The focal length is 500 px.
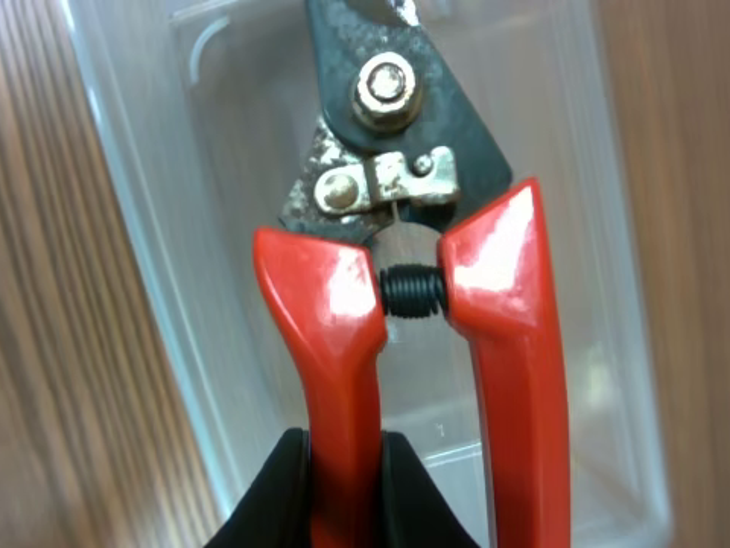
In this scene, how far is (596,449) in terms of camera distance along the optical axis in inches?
12.68

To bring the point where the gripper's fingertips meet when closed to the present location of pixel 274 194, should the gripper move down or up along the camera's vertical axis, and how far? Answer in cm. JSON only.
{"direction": "up", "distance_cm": 8.0}

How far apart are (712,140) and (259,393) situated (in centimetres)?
31.0

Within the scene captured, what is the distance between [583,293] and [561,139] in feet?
0.305

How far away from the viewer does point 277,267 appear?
0.079 m

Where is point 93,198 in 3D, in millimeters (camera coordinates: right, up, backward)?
(-155, 43, -273)

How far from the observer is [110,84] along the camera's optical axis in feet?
0.870

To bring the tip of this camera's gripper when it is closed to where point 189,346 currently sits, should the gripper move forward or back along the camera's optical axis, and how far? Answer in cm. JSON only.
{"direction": "forward", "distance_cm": 19.5}

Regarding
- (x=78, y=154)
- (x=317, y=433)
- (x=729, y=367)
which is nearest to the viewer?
(x=317, y=433)

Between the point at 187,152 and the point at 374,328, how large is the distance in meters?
0.233

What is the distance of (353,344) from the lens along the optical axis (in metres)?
0.078

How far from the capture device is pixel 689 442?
32.7cm

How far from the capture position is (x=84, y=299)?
281 mm

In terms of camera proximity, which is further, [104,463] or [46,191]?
[104,463]

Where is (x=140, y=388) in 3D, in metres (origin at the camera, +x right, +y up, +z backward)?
(-0.135, -0.069, -0.291)

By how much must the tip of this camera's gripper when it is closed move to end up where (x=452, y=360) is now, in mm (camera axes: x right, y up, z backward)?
(57, -18, -210)

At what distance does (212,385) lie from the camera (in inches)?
11.58

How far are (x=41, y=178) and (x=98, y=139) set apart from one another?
40mm

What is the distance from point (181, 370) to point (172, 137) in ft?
0.446

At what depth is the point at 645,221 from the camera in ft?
0.992

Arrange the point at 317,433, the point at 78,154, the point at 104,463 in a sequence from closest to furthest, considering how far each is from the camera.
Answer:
the point at 317,433 → the point at 78,154 → the point at 104,463

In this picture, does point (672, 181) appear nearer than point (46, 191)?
No

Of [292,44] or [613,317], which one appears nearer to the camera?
[292,44]

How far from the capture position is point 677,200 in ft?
0.991

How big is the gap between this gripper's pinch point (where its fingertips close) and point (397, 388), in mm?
214

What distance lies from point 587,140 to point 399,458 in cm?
26.9

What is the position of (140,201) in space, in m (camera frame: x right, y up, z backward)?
(-0.128, 0.041, -0.275)
